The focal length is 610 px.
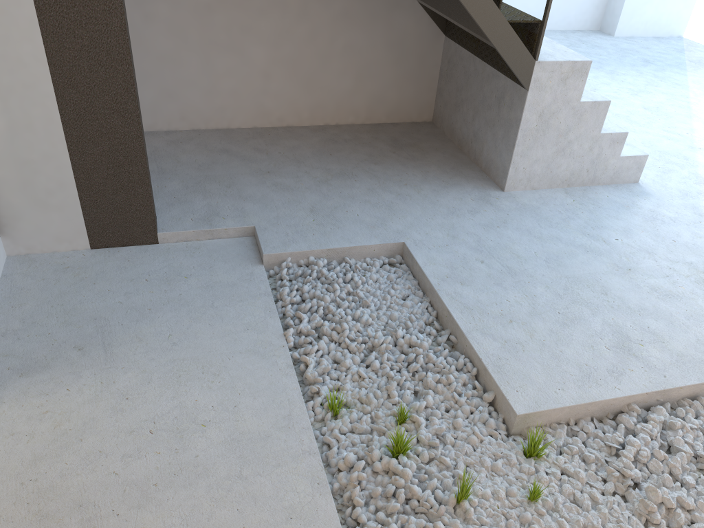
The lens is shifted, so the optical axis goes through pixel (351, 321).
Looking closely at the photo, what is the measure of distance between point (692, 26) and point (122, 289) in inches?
512

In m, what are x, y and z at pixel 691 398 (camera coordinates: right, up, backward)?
(1.33, -0.30, -2.38)

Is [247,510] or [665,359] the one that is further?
[665,359]

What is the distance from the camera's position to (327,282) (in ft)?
9.22

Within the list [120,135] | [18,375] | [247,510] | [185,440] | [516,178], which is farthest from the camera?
[516,178]

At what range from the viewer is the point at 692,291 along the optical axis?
2845 millimetres

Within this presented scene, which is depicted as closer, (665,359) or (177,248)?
(665,359)

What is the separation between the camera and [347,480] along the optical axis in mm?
1970

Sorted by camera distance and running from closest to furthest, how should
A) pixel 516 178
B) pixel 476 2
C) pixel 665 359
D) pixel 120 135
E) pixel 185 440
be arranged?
pixel 185 440 → pixel 665 359 → pixel 120 135 → pixel 476 2 → pixel 516 178

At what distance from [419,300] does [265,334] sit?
748mm

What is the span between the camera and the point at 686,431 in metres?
2.21

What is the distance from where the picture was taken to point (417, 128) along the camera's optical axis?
4.28 metres

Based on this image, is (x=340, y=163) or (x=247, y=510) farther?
(x=340, y=163)

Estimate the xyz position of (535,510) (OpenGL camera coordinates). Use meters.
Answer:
(0.58, -0.60, -1.91)

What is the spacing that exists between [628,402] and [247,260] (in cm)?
176

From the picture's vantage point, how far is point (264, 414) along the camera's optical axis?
7.00 ft

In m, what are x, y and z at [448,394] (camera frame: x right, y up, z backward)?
(0.36, -0.27, -2.28)

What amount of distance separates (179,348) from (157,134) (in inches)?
81.5

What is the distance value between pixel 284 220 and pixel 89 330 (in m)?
1.13

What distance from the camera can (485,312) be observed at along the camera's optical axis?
2.60m

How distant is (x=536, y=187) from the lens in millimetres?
3600

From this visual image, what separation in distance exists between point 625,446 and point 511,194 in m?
1.83

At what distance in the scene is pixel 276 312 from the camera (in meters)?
2.60
